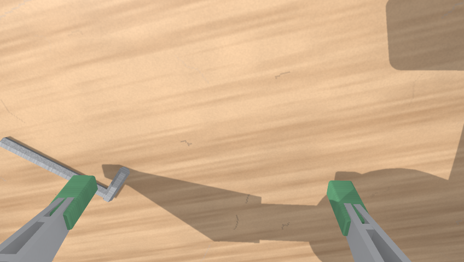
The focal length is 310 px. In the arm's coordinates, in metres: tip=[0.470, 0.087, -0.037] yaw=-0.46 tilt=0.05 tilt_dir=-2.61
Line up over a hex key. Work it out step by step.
Hex key: pixel (63, 170)
Going straight down, the gripper lands at: (214, 169)
Offset right in the picture ≈ -0.068 m
Offset up in the picture ≈ -0.002 m
Picture right, in the arm's axes = (cos(yaw), sin(yaw)) = (cos(-0.46), sin(-0.46)) = (0.896, -0.444)
Picture up, in the arm's axes = (-sin(yaw), cos(yaw)) = (0.444, 0.896)
Move = offset right * picture right + offset up * picture up = -0.068 * (0.896, -0.444) + (-0.002) * (0.444, 0.896) = (-0.062, 0.028) m
Target = tip + move = (0.470, 0.087) + (-0.062, 0.028) = (0.408, 0.115) m
Length of the move = sqrt((-0.062)^2 + 0.028^2) = 0.068 m
Lined up before the move (within 0.02 m)? 0.068 >= 0.02, so no
